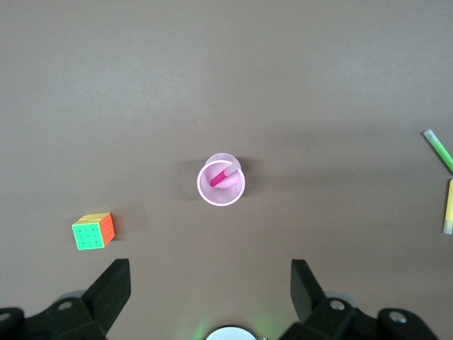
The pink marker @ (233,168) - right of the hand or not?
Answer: Yep
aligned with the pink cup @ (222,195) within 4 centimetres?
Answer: Yep
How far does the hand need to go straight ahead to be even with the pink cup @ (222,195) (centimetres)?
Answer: 42 centimetres ahead.
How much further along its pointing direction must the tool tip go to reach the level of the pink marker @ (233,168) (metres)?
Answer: 0.35 metres ahead.
